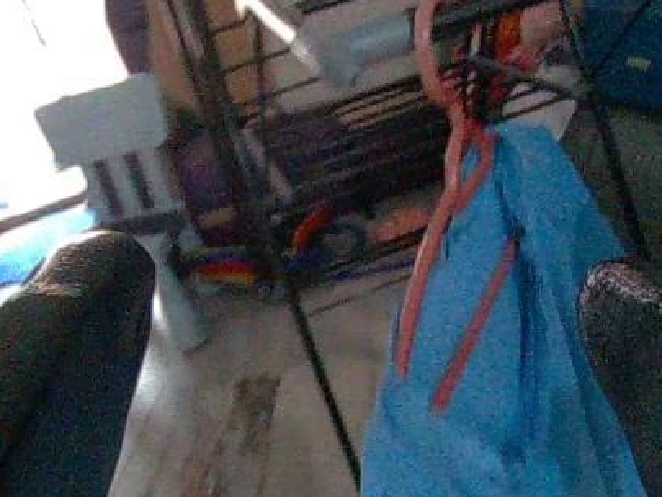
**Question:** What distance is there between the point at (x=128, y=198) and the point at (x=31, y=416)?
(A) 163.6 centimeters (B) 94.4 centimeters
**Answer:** A

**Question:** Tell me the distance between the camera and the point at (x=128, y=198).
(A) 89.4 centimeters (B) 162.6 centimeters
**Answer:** B

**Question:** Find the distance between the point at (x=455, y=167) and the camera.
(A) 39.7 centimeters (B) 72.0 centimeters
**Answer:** A

